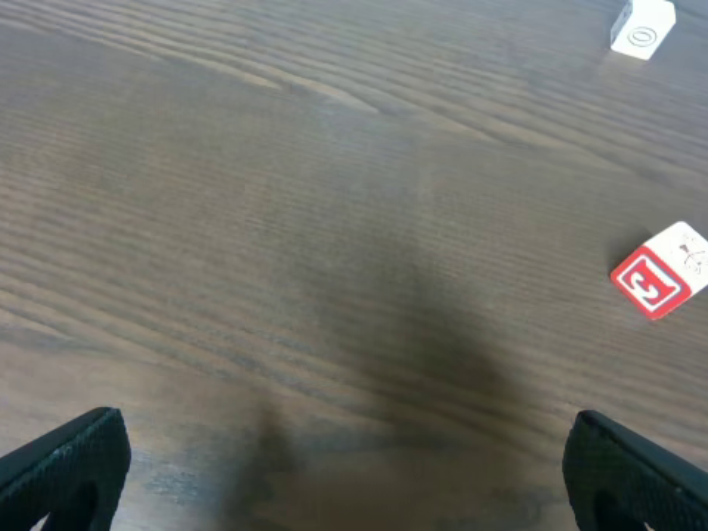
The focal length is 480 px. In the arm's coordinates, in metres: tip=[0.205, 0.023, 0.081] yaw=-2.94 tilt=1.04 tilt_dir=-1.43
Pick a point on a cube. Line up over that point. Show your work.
Cube: at (674, 264)
Where the gripper would land: (309, 501)
Gap right in the picture ≈ 0.157 m
Gap up in the picture ≈ 0.095 m
Picture right, in the arm's axes = (cos(yaw), sin(yaw)) = (cos(-2.94), sin(-2.94)) = (-0.980, -0.200)
Picture up, in the arm's axes = (-sin(yaw), cos(yaw)) = (0.200, -0.980)
Move = gap right × picture right + gap up × picture up = 0.157 × (-0.980, -0.200) + 0.095 × (0.200, -0.980) = (-0.135, -0.124) m
Goal = tip + move = (0.205, 0.023) + (-0.135, -0.124) = (0.070, -0.101) m
Length of the move = √((-0.135)² + (-0.124)²) = 0.183 m
Already lined up (within 0.02 m)? 0.183 ≥ 0.02, so no
